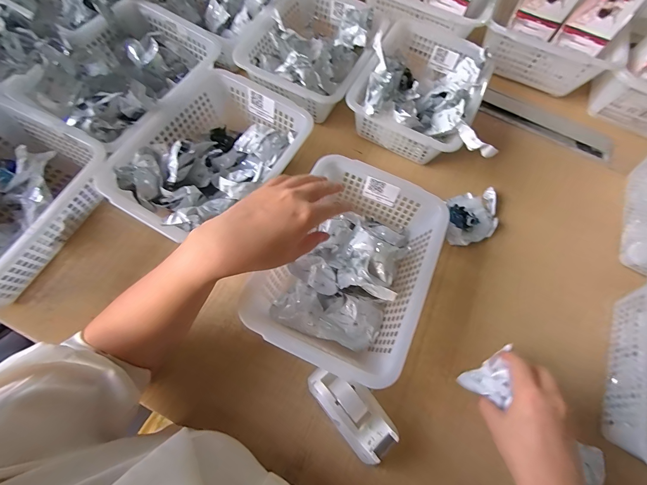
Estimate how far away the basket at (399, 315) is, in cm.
40.2
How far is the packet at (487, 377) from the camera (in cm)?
37.3
